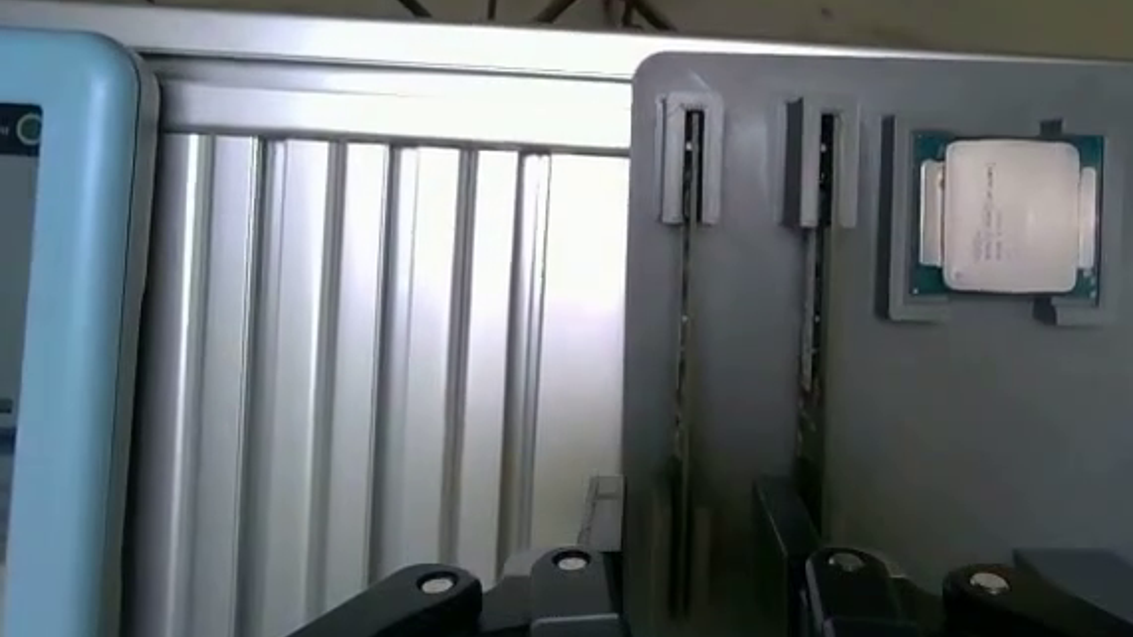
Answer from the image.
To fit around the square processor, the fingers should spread 50 mm.
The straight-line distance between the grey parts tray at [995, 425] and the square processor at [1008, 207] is 65 mm.
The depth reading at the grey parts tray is 226 mm.
